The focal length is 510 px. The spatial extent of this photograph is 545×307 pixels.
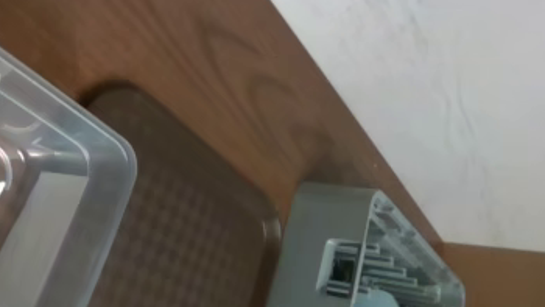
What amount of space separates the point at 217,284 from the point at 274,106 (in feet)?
0.708

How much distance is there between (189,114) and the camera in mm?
472

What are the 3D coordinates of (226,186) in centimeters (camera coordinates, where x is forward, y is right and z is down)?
(50.6, -4.7, 3.3)

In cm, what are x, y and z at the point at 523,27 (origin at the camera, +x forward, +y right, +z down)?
(53.3, 25.3, -12.7)

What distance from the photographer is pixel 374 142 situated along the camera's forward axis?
0.841 meters

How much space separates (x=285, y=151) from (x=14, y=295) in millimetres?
386

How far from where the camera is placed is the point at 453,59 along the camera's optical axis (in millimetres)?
607

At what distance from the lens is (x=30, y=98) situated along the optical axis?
0.254 m

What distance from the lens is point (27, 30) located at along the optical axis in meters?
0.336

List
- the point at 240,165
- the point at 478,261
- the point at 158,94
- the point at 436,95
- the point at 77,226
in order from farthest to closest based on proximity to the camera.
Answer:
the point at 478,261 → the point at 436,95 → the point at 240,165 → the point at 158,94 → the point at 77,226

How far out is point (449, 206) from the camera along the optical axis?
995mm

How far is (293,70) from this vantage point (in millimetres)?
630

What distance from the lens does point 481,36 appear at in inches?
22.10

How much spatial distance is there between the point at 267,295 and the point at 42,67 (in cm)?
34.7

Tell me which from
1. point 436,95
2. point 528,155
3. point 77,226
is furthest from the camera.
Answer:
point 528,155

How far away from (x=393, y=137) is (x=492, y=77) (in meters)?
0.216

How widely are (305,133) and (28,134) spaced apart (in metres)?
0.403

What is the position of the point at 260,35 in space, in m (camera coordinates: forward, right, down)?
(0.571, -0.014, -0.132)

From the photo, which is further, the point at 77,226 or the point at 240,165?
the point at 240,165

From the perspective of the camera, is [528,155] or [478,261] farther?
[478,261]

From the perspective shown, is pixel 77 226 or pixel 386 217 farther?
pixel 386 217

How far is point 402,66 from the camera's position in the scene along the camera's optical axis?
2.095 ft

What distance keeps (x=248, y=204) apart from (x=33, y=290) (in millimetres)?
288
